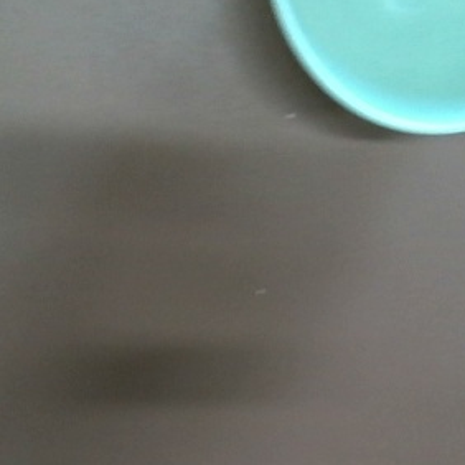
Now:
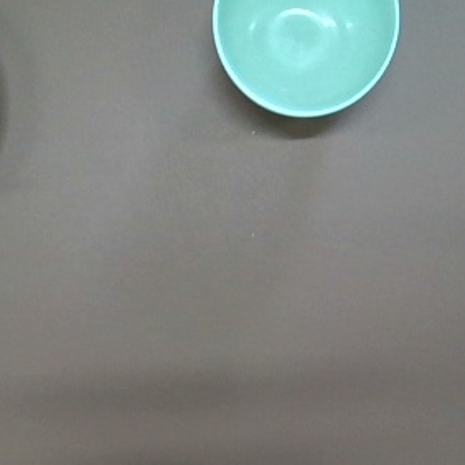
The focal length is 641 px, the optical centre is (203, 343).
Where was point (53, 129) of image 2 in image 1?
out of view
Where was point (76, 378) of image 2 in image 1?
out of view
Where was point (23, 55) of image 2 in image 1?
out of view
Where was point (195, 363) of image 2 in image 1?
out of view
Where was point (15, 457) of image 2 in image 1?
out of view
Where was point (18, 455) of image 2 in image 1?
out of view
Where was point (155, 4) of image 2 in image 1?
out of view
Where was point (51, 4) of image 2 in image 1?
out of view
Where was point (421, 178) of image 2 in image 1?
out of view
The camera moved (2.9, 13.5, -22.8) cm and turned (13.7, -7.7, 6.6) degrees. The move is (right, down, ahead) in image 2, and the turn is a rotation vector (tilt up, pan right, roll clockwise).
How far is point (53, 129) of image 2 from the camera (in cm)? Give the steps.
Match in image 1: out of view, so can't triangulate
Depth ≈ 52.2 cm
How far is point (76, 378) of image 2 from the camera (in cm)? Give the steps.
Match in image 1: out of view, so can't triangulate
Depth ≈ 55.1 cm
